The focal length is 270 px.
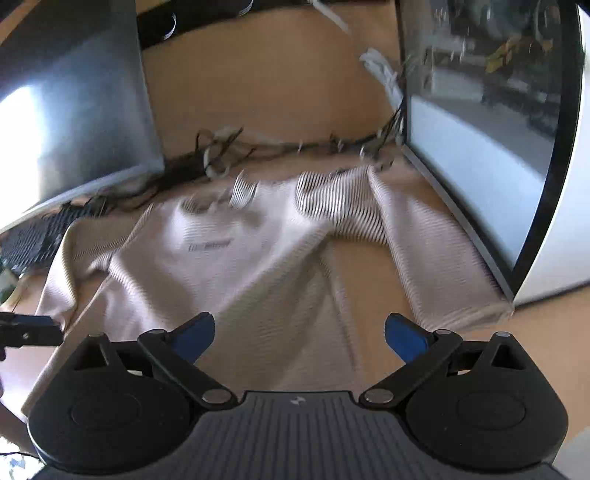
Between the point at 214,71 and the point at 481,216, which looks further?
the point at 214,71

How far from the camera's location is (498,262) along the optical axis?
0.200 metres

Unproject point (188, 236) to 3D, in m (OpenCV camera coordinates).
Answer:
(-0.142, -0.022, 0.328)

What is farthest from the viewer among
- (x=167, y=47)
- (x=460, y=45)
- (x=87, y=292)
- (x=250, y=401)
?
(x=167, y=47)

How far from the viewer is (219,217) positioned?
352 mm

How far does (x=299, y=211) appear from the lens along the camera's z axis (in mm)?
310

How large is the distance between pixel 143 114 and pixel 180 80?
0.647 feet

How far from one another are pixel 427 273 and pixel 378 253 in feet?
0.207

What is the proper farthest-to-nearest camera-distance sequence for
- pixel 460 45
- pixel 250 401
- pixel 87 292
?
pixel 87 292, pixel 460 45, pixel 250 401

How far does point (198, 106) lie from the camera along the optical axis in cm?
44.6

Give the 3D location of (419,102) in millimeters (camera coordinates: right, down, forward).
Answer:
(178, -229, 342)

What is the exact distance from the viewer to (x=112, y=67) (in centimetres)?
23.6

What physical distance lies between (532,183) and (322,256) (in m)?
0.199

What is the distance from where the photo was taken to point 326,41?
0.372m

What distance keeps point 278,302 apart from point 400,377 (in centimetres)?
16.9

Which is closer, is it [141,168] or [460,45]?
[460,45]

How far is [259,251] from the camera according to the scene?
28.6cm

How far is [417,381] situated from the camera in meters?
0.060

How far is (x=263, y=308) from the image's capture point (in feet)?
0.731

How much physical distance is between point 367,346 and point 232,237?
19.8 centimetres

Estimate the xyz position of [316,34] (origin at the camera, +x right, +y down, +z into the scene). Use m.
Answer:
(0.026, -0.381, 0.364)

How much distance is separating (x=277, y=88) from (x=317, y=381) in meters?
0.467
